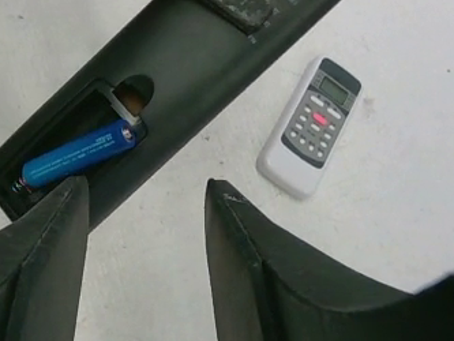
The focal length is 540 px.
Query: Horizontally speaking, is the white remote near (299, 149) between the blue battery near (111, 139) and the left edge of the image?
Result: no
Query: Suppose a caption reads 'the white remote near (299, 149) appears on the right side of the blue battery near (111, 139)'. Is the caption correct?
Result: yes
